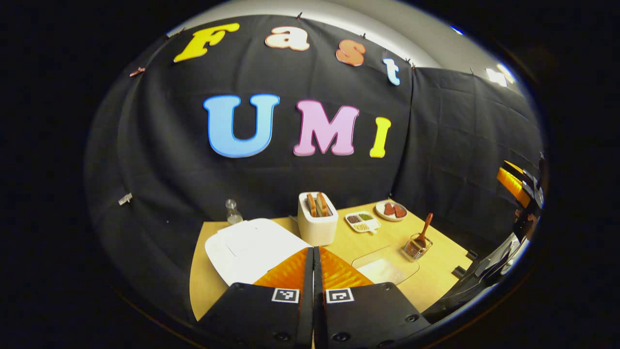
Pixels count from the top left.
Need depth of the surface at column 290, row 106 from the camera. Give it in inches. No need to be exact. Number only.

25

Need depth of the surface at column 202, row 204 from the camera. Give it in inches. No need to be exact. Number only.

24

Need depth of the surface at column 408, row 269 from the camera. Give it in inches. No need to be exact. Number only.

15

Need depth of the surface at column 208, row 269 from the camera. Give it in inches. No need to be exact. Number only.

14

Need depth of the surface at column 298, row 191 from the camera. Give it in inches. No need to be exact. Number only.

32

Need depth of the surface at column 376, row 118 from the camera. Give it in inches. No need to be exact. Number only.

31

